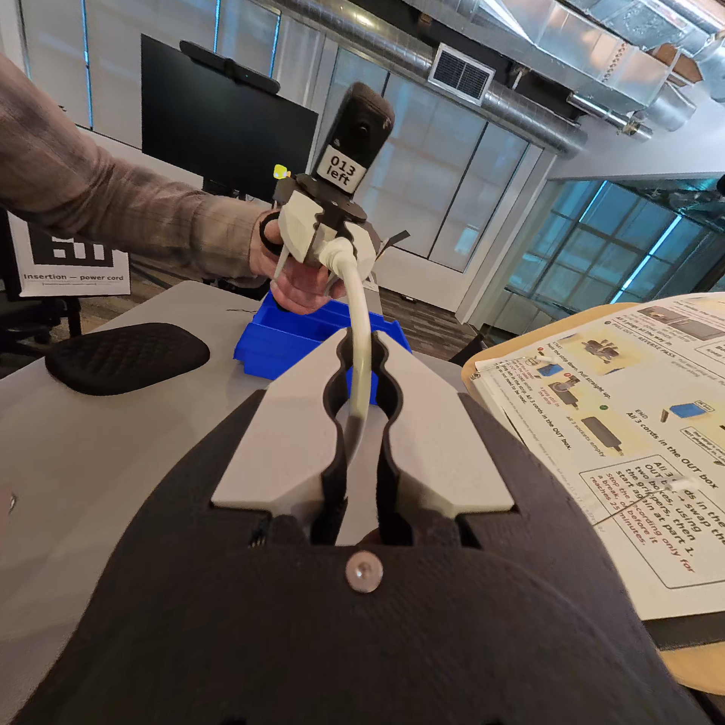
Operator: Point (326, 379) and point (439, 98): which one is nearer to the camera?
Robot: The closer one is point (326, 379).
Operator: What's the camera depth reading for point (342, 14)? Roughly is fine.
Robot: It's roughly 3.3 metres from the lens.
Operator: Check which of point (163, 30) and point (677, 290) is farther from the camera.
Robot: The more distant is point (677, 290).
Operator: Please give distance of point (326, 379) from point (342, 14). Roughly is fine.
Robot: approx 4.9 metres
Operator: Estimate how far from the lens point (387, 20) is. Roughly is fine.
Robot: Close to 3.5 metres.
Operator: How far from point (677, 290) is point (387, 20)? Roughly is fine.
Robot: It comes to 5.8 metres.
Operator: How far is point (365, 553) to point (439, 98)? Roughly is fine.
Robot: approx 5.7 metres
